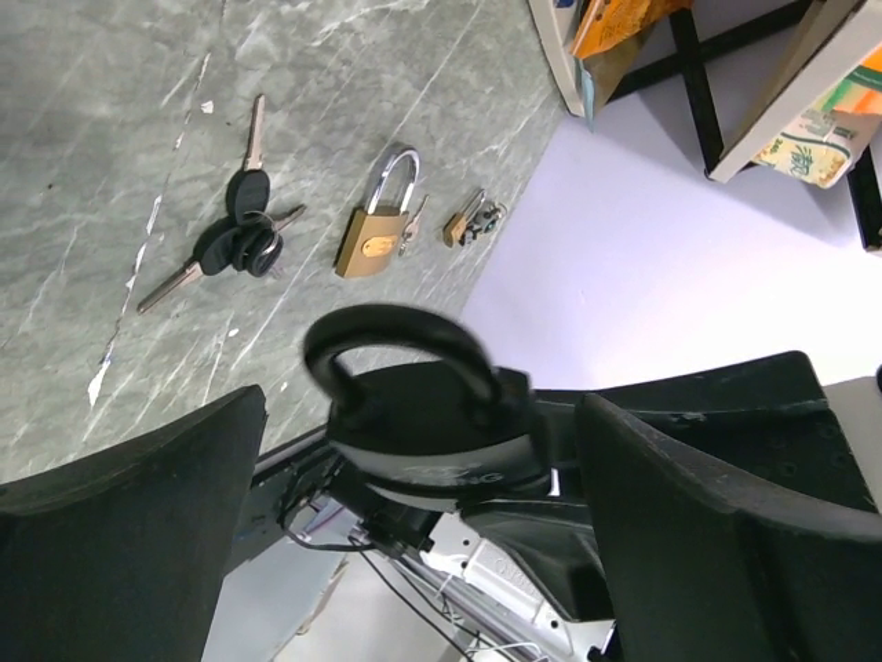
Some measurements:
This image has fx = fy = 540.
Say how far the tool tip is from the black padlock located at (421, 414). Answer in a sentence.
I'd put it at 1.7 cm.

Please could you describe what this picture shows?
A gripper with dark fingers holds a dark padlock near a grey marble-patterned surface with brass padlocks and keys on it, with shelves holding colourful packages against a pale wall.

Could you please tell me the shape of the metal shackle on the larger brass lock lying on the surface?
It is shaped like a narrow upside-down U.

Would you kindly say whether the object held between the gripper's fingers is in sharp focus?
No, it looks somewhat blurry compared with the items lying on the surface.

